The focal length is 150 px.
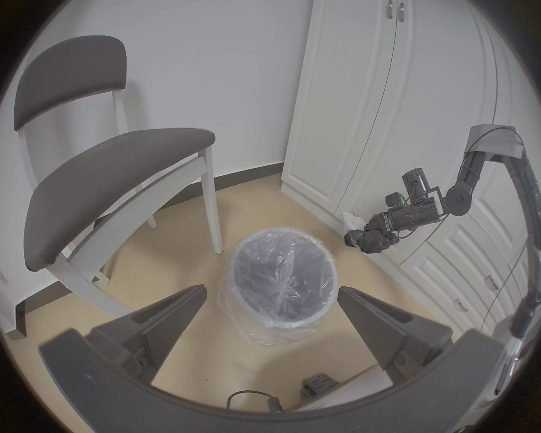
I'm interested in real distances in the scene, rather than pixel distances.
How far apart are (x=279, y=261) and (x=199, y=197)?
2.165 feet

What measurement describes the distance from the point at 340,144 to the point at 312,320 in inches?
24.89

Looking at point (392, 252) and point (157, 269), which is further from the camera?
point (392, 252)

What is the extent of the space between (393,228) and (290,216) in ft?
1.776

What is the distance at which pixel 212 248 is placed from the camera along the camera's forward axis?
1.866ft

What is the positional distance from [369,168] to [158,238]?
0.945m

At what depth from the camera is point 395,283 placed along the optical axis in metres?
0.527

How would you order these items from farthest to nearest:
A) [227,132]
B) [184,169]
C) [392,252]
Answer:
[227,132] → [392,252] → [184,169]

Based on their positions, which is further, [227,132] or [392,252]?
[227,132]

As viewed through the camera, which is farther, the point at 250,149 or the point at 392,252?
the point at 250,149

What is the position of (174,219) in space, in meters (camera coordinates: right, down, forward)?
(-0.483, 0.010, 0.653)

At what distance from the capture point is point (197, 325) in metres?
0.350

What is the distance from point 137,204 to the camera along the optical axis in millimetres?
145

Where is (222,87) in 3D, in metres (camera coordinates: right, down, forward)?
(-0.224, -0.616, 0.523)

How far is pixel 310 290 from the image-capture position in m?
0.315

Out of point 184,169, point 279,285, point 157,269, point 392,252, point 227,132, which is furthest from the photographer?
point 227,132

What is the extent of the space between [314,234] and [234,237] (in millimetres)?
392

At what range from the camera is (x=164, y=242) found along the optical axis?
1.793 ft

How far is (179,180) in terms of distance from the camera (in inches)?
9.22

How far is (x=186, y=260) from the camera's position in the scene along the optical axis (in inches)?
19.96

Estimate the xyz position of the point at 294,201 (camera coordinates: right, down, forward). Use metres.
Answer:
(0.158, -0.095, 0.899)

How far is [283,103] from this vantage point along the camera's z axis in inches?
30.79

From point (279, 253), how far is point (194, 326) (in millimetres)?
352
